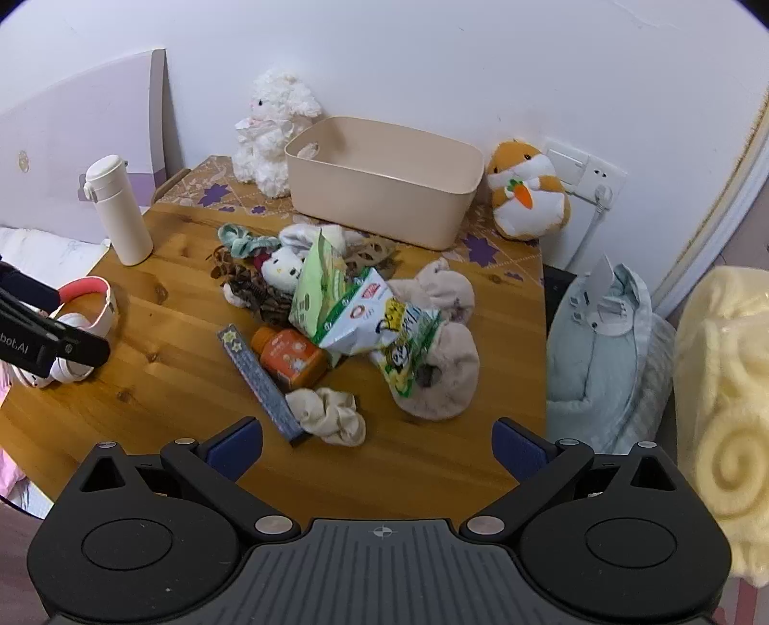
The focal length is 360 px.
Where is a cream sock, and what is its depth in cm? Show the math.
Pixel: (332, 416)
Edge pixels: (325, 387), (325, 443)
Span in pixels = 443 − 387 = 56 px
Actual span ≈ 5.6 cm
Depth = focal length × actual span ÷ span in pixels = 360 × 5.6 ÷ 56 = 36.0 cm
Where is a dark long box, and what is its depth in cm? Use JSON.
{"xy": [262, 381], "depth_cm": 36.6}
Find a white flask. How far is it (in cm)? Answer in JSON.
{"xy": [120, 211], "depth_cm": 41.3}
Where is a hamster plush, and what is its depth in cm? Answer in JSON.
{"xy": [526, 192], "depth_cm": 51.4}
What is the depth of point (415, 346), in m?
0.34
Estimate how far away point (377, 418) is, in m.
0.38
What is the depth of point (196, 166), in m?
0.72
